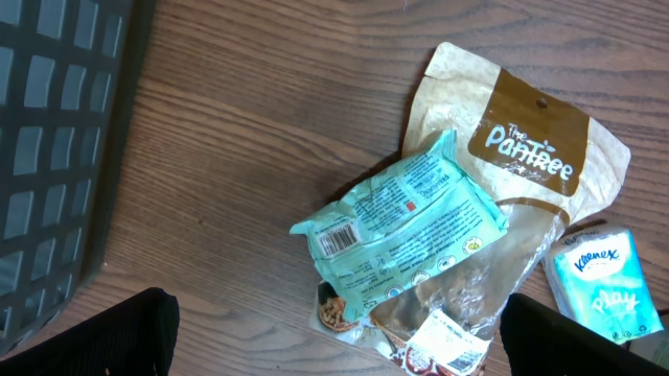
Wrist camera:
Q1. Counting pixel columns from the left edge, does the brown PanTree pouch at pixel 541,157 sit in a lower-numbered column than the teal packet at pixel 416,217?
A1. no

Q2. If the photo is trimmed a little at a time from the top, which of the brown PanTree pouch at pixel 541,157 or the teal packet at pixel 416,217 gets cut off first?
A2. the brown PanTree pouch

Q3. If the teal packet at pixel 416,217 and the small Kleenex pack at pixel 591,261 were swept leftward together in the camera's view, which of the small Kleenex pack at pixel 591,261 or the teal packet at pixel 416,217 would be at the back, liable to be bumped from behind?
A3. the small Kleenex pack

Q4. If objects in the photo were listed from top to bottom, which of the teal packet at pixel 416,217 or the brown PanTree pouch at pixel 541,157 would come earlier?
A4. the brown PanTree pouch

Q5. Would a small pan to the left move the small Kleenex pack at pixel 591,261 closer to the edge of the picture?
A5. yes

